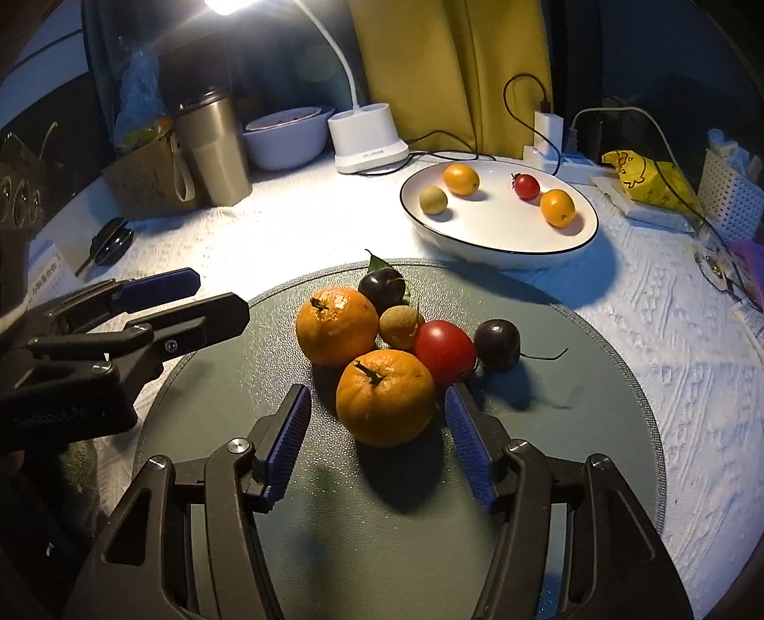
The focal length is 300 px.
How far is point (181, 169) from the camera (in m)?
0.28
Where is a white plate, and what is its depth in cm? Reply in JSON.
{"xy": [489, 227], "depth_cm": 22.4}
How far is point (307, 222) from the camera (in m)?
0.27
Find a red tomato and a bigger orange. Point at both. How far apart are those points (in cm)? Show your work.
Red tomato: at (444, 347), depth ≈ 12.7 cm
Bigger orange: at (338, 324), depth ≈ 13.5 cm
Difference across the image ≈ 4.9 cm
Depth difference = 13.5 − 12.7 = 0.8 cm
Straight-line distance = √(difference across the image² + depth difference²) = √(4.9² + 0.8²) = 5.0 cm
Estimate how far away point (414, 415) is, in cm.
10.8
